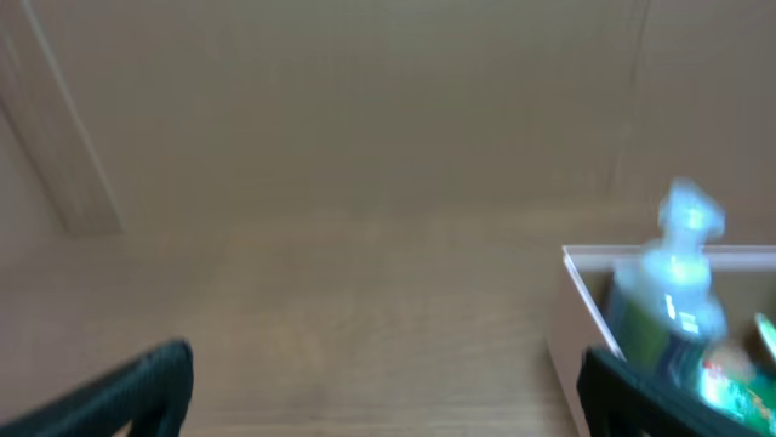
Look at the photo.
**Question:** Need depth of the box seen at 742,262 from the camera.
A: 20.8 cm
B: 13.6 cm
C: 48.5 cm
D: 31.8 cm
**Answer:** D

**Question:** Right or left: which way to slide the gripper toward the box seen at 742,262?
A: right
B: left
**Answer:** A

